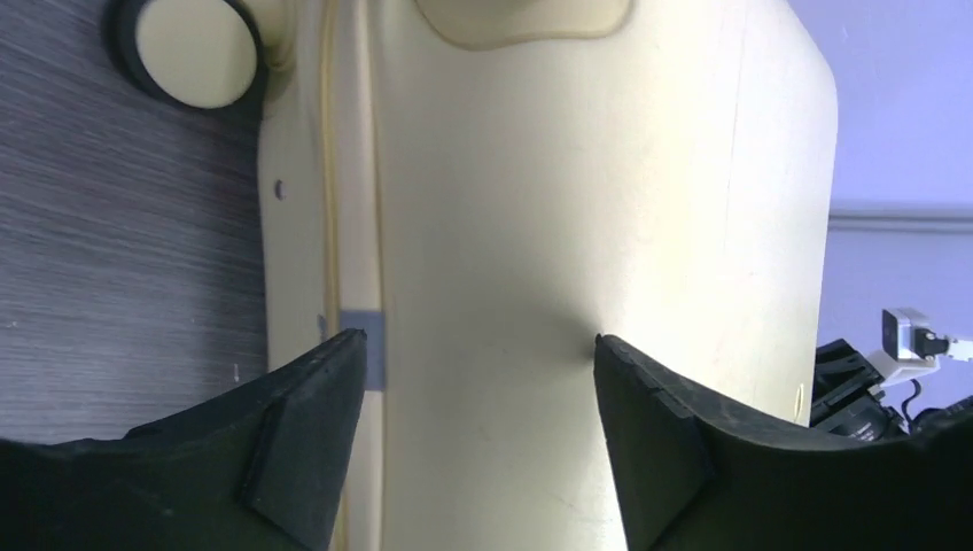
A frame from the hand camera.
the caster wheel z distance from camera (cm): 23.5
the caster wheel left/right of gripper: left
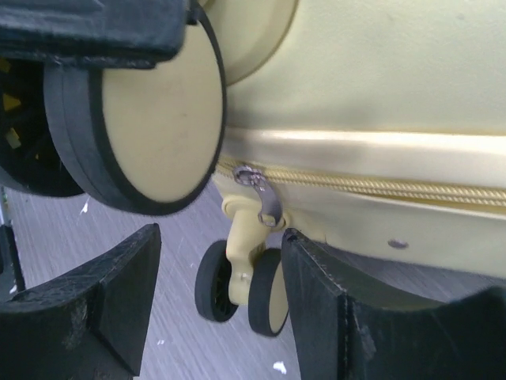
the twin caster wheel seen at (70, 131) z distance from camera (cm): 6.6
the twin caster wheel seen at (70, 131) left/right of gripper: left
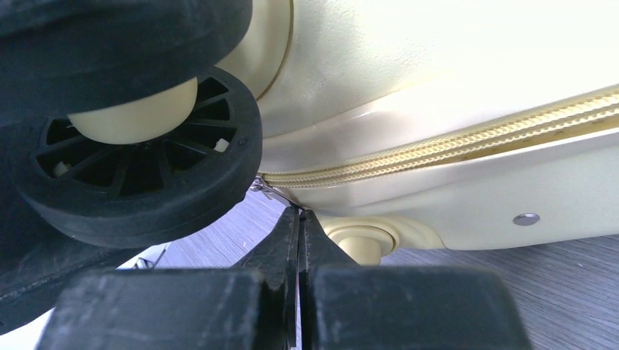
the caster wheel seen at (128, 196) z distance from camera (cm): 6.9
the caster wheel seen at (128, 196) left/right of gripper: left
